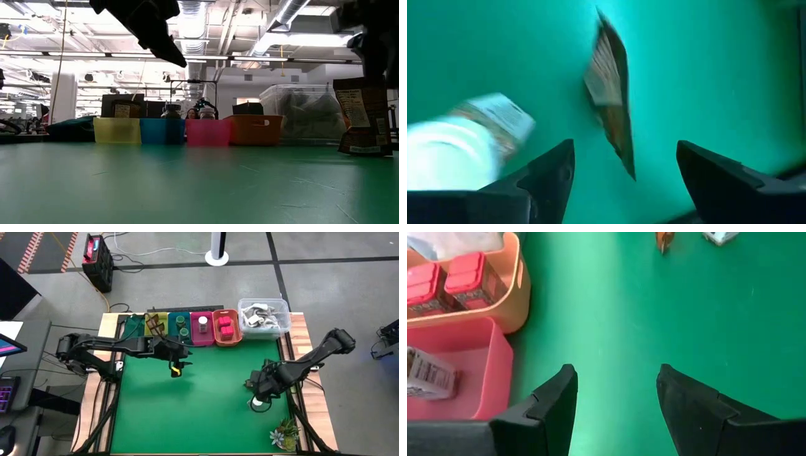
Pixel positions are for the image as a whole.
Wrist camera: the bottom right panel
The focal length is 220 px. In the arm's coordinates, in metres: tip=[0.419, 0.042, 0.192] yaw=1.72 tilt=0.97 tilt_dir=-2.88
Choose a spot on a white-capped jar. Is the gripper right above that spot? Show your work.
White-capped jar: pixel (408, 371)
Where the gripper would land: (631, 440)
Gap right in the picture: about -0.221 m
Gap up in the picture: about 0.055 m
Picture right, in the arm's axes = (cos(yaw), sin(yaw)) = (cos(1.72), sin(1.72)) = (-0.149, 0.989)
Picture up, in the arm's axes = (-sin(yaw), cos(yaw)) = (-0.989, -0.149)
Move = gap right * picture right + gap up * picture up = -0.221 * (-0.149, 0.989) + 0.055 * (-0.989, -0.149) = (-0.021, -0.227) m
Target = tip + move = (0.419, 0.042) + (-0.021, -0.227) = (0.398, -0.185) m
Distance to move = sqrt((-0.021)^2 + (-0.227)^2) = 0.228 m
Lined up (within 0.02 m)? 0.228 >= 0.02, so no
